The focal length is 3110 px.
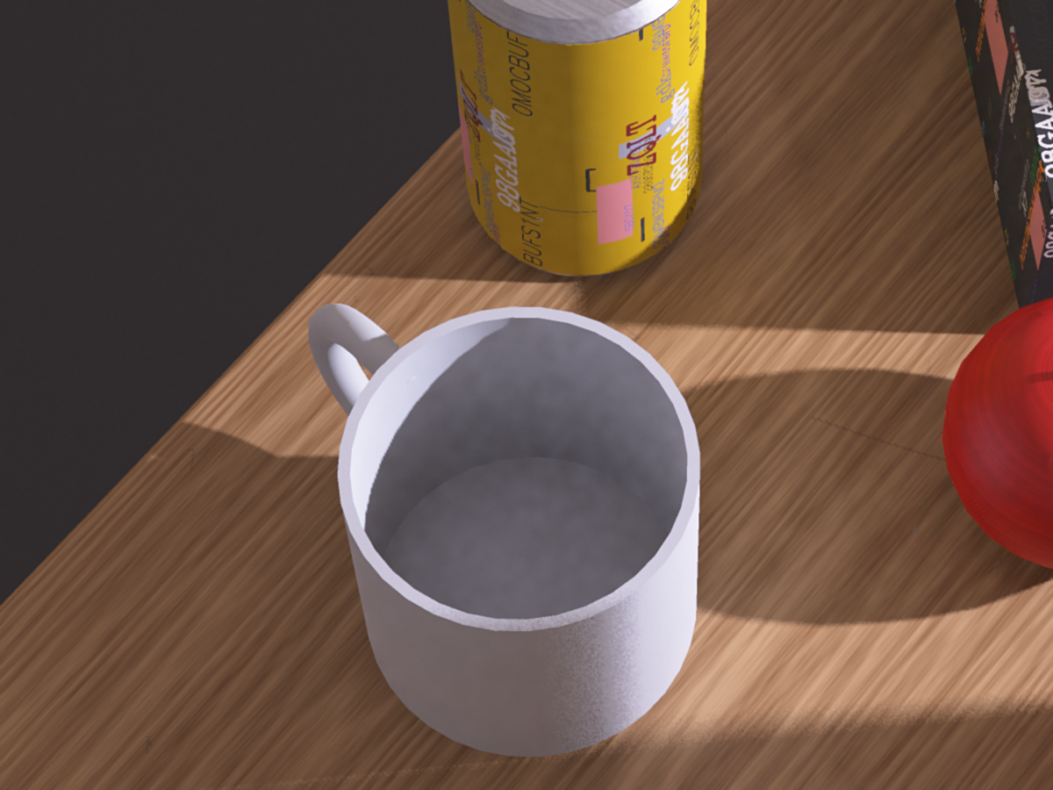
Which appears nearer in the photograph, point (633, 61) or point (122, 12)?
point (633, 61)

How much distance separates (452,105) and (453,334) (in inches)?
37.41

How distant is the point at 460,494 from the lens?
827mm

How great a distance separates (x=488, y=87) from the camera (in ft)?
2.592

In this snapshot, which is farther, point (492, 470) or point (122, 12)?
point (122, 12)

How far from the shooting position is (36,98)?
171.6 cm

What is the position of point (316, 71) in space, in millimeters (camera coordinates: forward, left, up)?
(1718, 116, 179)

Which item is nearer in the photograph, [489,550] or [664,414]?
[664,414]

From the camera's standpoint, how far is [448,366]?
2.549ft

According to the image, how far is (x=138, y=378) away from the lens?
1631 millimetres

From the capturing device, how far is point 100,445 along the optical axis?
63.53 inches

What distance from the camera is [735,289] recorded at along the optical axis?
85.8cm

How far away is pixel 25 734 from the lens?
0.804 meters

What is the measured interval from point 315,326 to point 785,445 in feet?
0.444

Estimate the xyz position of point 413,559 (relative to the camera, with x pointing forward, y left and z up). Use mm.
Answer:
(819, 30, -43)

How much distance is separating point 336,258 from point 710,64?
123 millimetres

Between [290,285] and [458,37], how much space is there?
873 mm

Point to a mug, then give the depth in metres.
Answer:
(517, 520), 0.823 metres
